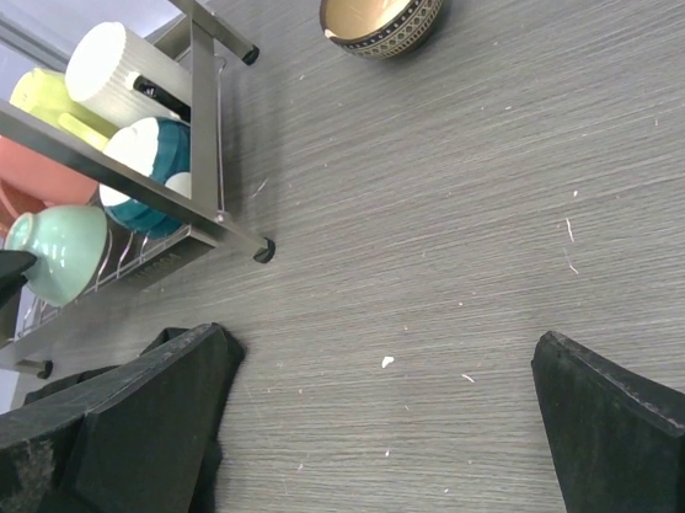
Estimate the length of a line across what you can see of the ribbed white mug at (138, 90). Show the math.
Real size: about 11.6 cm
Endpoints: (76, 47), (176, 116)
Size in the image = sqrt((176 - 76)^2 + (116 - 47)^2) = 121 px
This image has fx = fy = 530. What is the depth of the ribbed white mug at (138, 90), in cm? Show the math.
Distance = focal length * real size / size in the image = 530 * 11.6 / 121 = 50.8 cm
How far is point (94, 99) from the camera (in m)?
0.482
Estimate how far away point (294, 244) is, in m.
0.471
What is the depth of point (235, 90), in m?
0.602
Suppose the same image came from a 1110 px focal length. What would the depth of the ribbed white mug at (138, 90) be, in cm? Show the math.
Distance = focal length * real size / size in the image = 1110 * 11.6 / 121 = 106.4 cm
